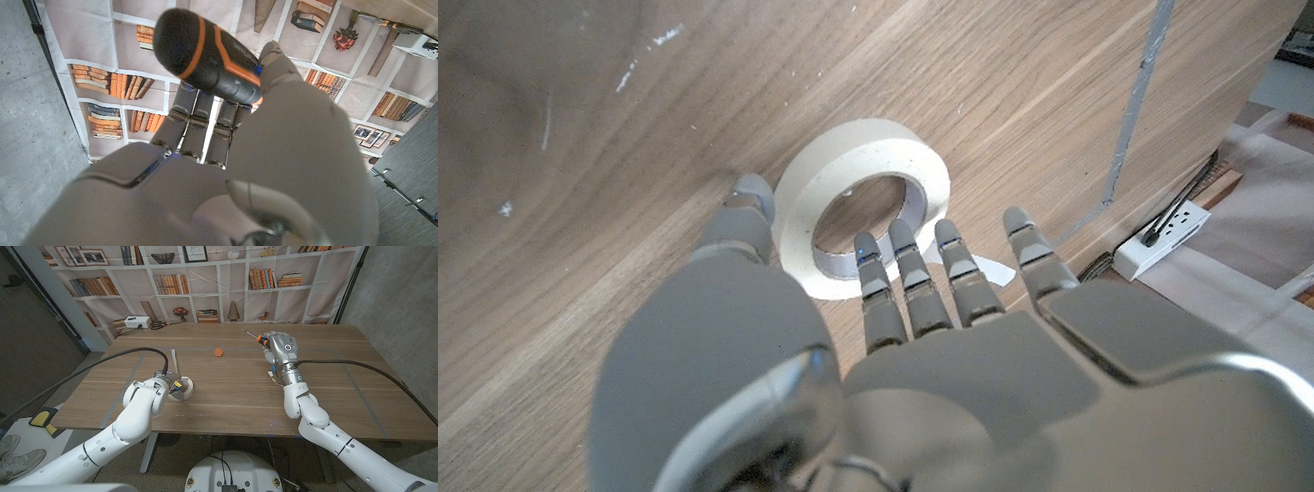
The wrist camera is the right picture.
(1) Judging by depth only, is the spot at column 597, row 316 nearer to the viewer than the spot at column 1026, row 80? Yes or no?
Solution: Yes.
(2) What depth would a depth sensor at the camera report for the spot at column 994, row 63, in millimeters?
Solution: 185 millimetres.
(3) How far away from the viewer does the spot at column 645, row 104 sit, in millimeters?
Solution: 123 millimetres.
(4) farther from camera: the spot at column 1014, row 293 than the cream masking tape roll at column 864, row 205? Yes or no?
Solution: Yes.
